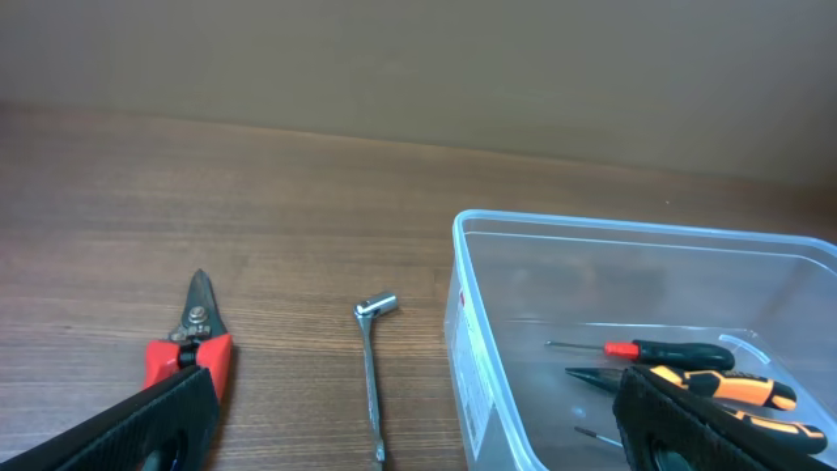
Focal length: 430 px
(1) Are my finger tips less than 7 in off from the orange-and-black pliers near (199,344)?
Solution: nope
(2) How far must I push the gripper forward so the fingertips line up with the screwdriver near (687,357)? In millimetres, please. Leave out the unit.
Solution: 176
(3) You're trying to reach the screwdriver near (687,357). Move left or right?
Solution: right
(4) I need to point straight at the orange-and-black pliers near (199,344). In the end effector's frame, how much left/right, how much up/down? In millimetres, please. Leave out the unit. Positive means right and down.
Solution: (-142, 111)
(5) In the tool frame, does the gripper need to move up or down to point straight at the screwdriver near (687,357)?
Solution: down
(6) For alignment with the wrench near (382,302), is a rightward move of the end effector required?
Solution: nope
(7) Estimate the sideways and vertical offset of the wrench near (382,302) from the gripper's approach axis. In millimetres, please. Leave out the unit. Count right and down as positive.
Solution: (-28, 117)
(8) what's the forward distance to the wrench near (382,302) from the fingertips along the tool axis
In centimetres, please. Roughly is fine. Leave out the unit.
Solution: 20
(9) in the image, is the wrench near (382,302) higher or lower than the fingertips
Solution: higher
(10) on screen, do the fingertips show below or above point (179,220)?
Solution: below
